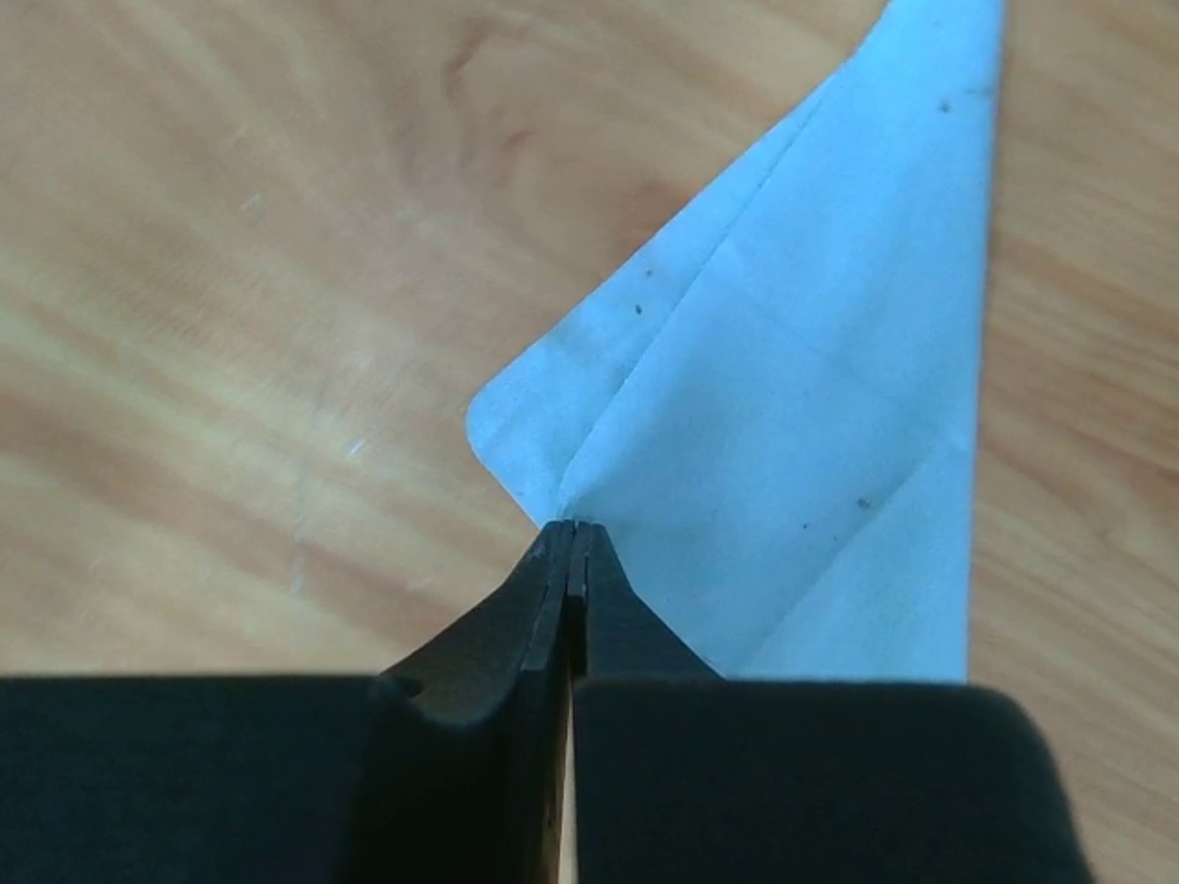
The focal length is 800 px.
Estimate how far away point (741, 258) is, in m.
0.144
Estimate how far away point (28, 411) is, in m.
0.159
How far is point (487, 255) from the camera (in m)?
0.147
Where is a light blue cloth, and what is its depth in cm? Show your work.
Location: (732, 415)
Edges: (562, 321), (978, 344)
Apparent size = sqrt((978 - 562)^2 + (344 - 321)^2) = 417 px
Real size: about 7.7 cm
Depth = focal length * real size / apparent size = 800 * 7.7 / 417 = 14.8 cm
